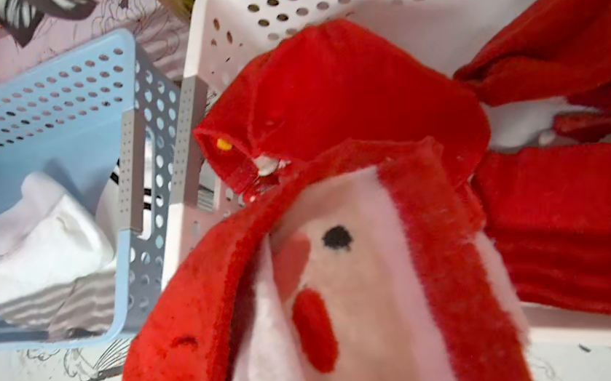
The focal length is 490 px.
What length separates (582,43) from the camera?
26.8 centimetres

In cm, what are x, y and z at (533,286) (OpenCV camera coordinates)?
(11.6, 4.8, 26.9)

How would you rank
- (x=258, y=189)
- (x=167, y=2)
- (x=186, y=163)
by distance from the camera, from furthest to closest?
(x=167, y=2), (x=258, y=189), (x=186, y=163)

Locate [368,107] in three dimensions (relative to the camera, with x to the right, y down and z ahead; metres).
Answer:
(0.033, -0.042, 0.286)

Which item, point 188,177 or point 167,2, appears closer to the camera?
point 188,177

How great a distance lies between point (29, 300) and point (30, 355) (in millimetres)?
56

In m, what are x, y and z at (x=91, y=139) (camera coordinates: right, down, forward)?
(-0.206, -0.045, 0.453)

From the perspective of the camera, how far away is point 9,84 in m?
0.395

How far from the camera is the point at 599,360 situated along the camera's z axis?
0.262 metres

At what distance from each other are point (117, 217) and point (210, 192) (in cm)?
13.4

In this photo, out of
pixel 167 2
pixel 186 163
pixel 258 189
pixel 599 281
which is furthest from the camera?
pixel 167 2

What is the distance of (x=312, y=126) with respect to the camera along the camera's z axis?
0.935 feet

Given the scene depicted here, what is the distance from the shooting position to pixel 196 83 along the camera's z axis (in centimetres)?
30.8

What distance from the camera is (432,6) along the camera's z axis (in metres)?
0.339

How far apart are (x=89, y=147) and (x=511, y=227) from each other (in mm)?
363

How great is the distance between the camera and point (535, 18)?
28.3 cm

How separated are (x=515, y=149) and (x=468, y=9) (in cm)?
9.2

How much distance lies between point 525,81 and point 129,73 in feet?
0.791

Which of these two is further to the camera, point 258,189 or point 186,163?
point 258,189

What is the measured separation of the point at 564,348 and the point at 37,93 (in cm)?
42.2

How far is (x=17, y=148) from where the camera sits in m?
0.483

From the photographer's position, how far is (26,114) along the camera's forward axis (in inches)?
17.08
